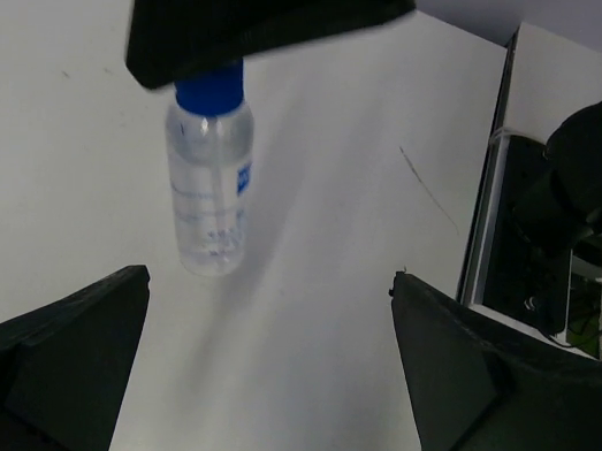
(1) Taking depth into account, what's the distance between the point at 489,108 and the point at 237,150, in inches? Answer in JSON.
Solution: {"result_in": 16.7}
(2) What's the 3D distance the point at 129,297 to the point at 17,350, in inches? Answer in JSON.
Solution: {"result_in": 2.1}
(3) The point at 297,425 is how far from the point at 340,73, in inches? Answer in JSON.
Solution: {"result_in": 13.6}
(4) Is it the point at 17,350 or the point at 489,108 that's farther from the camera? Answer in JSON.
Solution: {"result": "point at 489,108"}
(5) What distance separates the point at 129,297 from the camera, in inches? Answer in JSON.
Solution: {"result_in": 5.3}
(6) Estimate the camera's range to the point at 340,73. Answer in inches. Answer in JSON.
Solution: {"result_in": 18.9}
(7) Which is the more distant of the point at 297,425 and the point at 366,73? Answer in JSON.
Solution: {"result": "point at 366,73"}
